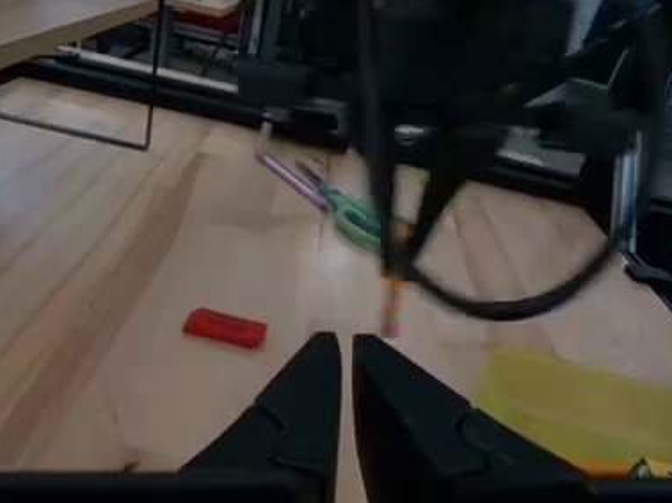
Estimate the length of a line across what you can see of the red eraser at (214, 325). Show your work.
True span: about 5.1 cm
Edge pixels: (187, 319), (263, 336)
Span in the image = sqrt((263 - 187)^2 + (336 - 319)^2) = 78 px
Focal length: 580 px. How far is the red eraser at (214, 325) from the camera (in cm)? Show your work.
Distance = focal length * true span / span in the image = 580 * 5.1 / 78 = 37.9 cm
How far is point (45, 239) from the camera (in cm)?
42.1
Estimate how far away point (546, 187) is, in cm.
75.7
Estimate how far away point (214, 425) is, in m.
0.306
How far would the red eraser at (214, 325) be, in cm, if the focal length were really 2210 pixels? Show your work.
Distance = focal length * true span / span in the image = 2210 * 5.1 / 78 = 144.5 cm
